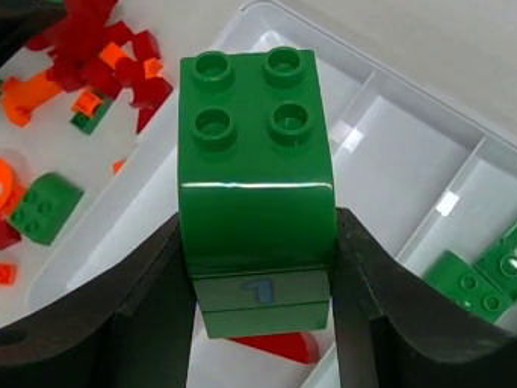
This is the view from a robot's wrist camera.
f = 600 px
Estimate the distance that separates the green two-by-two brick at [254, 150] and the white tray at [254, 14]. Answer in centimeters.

31.2

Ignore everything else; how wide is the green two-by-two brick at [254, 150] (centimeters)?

3.1

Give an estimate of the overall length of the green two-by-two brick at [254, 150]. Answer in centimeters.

7.1

